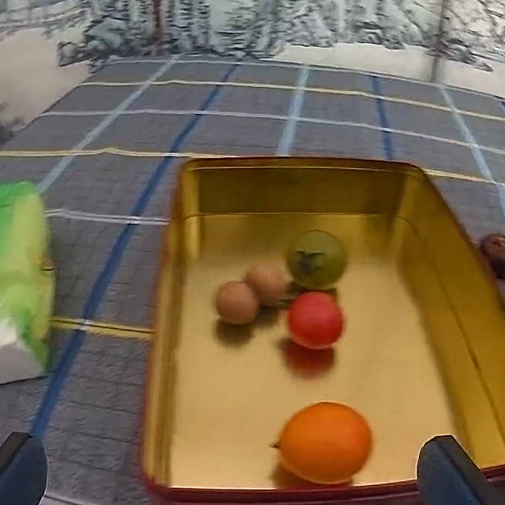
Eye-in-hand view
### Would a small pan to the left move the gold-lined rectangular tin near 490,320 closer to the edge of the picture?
yes

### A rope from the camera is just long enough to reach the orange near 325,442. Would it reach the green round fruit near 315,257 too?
no

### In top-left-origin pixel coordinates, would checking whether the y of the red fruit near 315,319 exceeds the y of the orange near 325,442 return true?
no

